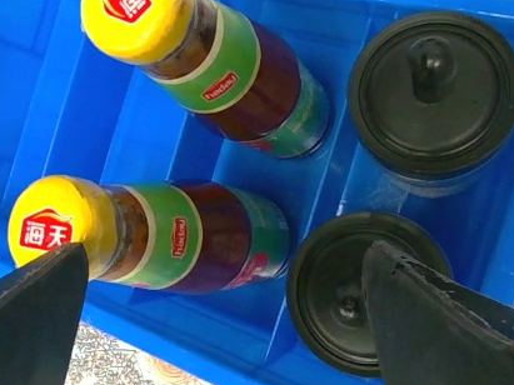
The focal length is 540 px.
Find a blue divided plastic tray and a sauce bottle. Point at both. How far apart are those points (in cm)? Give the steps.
Blue divided plastic tray: at (38, 109), depth ≈ 40.7 cm
Sauce bottle: at (221, 63), depth ≈ 18.6 cm
Difference in the image plane ≈ 14.1 cm
Depth difference = 40.7 − 18.6 = 22.1 cm
Total distance = √(difference in the image plane² + depth difference²) = √(14.1² + 22.1²) = 26.2 cm
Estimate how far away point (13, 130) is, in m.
0.399
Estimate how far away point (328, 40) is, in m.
0.309
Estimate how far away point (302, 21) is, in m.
0.292
